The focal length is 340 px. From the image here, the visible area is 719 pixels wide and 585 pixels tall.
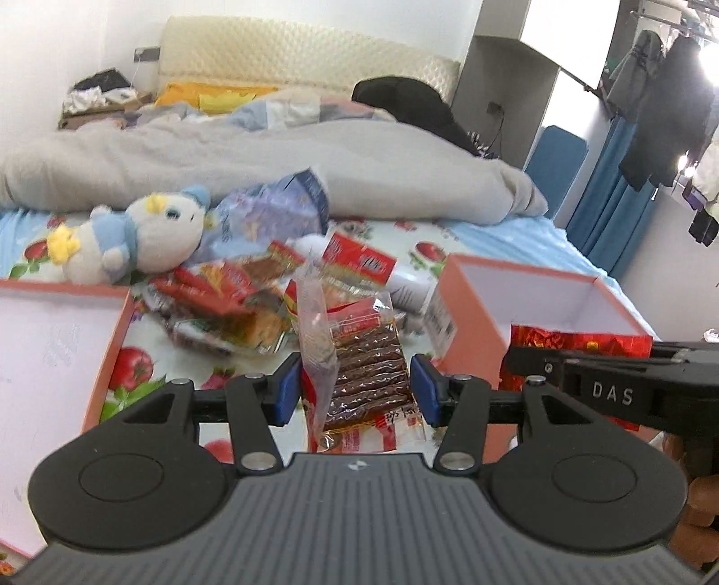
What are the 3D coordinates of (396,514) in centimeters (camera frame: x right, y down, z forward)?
(0.6, 3.9, 4.6)

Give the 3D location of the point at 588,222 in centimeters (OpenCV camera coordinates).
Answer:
(174.8, -46.0, 210.4)

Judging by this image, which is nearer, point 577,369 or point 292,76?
point 577,369

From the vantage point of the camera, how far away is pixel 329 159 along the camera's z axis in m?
0.750

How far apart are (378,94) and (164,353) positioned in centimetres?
124.5

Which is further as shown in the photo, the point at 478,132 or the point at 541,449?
the point at 478,132

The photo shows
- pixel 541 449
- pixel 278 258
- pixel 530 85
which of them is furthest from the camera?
pixel 530 85

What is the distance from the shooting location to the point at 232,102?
1.346 m

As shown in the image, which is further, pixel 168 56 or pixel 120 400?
pixel 168 56

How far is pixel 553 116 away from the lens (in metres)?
1.648

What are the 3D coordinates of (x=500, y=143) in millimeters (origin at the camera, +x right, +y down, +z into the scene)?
(969, -953, 2022)

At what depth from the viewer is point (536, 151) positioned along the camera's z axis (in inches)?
69.14

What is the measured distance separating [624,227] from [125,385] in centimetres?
265.8

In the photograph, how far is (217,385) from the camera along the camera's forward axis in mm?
329

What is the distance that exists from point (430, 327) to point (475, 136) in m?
2.067

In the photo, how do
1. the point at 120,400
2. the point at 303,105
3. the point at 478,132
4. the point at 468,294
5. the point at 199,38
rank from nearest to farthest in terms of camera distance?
the point at 120,400, the point at 468,294, the point at 303,105, the point at 199,38, the point at 478,132

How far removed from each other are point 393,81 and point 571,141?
3.663 ft

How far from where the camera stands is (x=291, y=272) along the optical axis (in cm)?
48.2

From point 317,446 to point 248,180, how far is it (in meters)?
0.563

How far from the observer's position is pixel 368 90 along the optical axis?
1244 millimetres

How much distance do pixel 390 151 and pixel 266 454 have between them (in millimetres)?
889

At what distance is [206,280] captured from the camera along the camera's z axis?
1.409 feet

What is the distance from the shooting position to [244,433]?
2.72 inches
